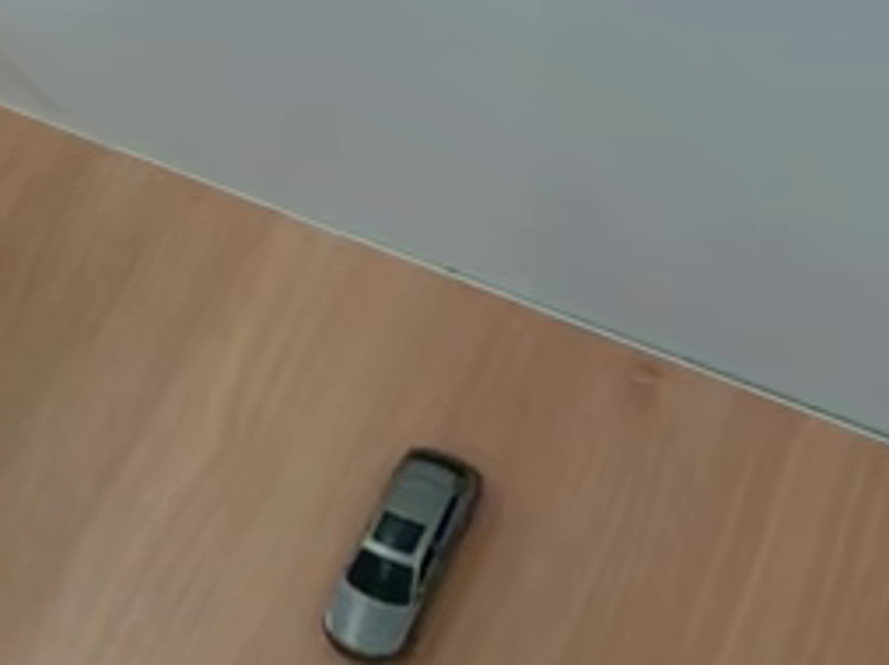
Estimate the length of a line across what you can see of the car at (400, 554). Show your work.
True span ≈ 6.7 cm
Opposite edges: (352, 660), (447, 453)
Span in pixels = √((447 - 352)² + (660 - 453)²) = 228 px
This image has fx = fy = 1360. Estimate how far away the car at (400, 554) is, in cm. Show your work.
Depth = focal length · true span / span in pixels = 1360 · 6.7 / 228 = 40.0 cm
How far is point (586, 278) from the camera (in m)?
0.412
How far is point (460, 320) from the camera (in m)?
0.444
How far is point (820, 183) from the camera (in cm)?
31.6
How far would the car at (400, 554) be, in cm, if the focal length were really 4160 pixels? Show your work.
Depth = focal length · true span / span in pixels = 4160 · 6.7 / 228 = 122.2 cm
